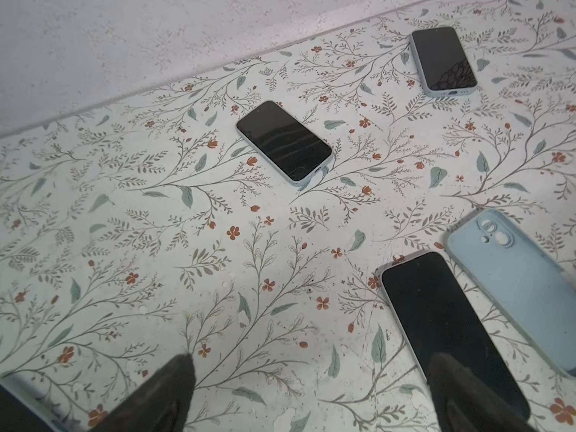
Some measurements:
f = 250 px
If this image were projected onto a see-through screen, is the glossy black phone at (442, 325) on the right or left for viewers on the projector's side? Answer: right
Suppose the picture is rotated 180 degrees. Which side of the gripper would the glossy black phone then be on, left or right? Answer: left
